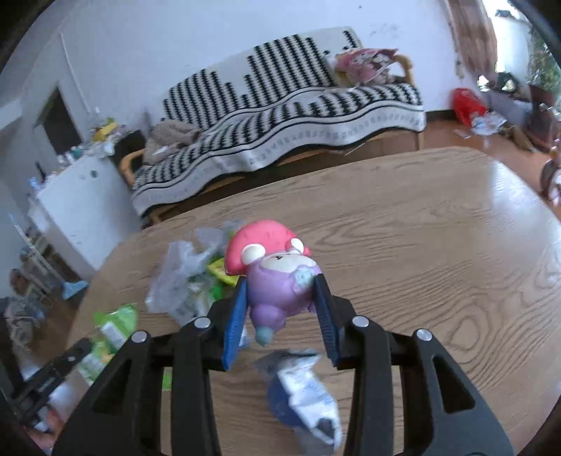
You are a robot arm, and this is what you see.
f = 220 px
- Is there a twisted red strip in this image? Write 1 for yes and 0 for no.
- 0
- Where along the depth axis is the wooden tabletop at pixel x=438, y=225, counting from the camera? Roughly is fine.
- 24 centimetres
- What's the camera's distance to the purple toy? Roughly is fine.
- 11 centimetres
- Looking at this photo, what's the depth of the spot at x=108, y=206? Roughly is fine.
- 123 centimetres
- Checking: how far is the spot at x=436, y=276 from my camera right now? Roughly is fine.
- 20 centimetres
